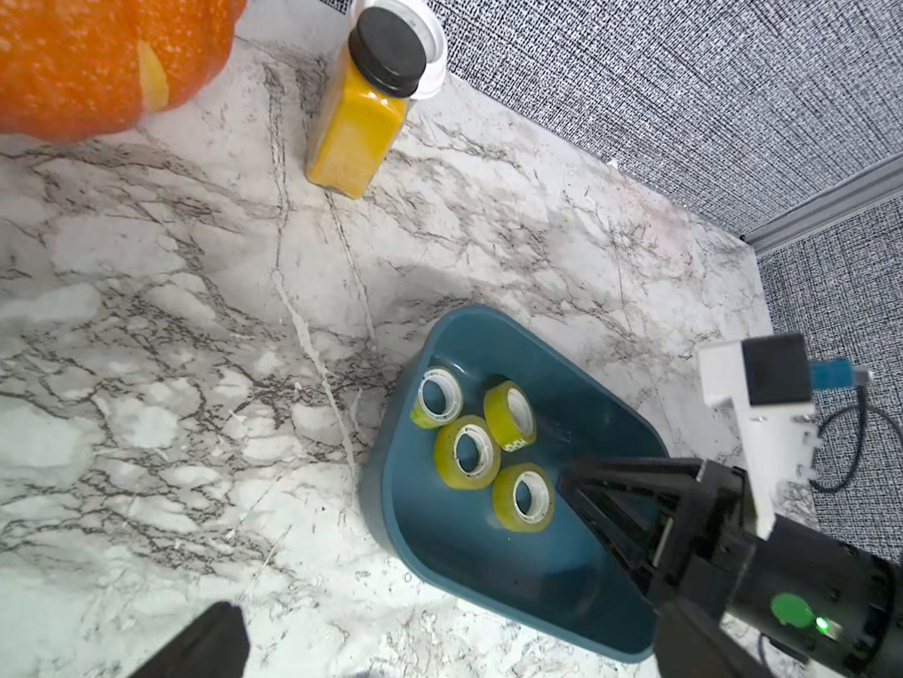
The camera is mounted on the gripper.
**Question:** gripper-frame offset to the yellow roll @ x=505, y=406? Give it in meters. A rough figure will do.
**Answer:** right: 0.05, down: 0.08, forward: 0.21

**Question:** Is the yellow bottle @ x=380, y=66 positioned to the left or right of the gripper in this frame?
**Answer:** left

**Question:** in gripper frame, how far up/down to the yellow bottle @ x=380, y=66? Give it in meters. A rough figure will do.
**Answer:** up: 0.12

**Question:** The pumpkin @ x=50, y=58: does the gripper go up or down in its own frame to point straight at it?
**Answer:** up

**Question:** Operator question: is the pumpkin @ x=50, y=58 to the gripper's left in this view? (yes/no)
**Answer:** Yes

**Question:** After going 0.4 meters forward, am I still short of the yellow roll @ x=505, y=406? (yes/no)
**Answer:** No

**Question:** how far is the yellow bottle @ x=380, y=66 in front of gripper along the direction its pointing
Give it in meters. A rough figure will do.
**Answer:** 0.21

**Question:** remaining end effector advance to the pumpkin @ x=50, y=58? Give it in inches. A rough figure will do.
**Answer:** 5

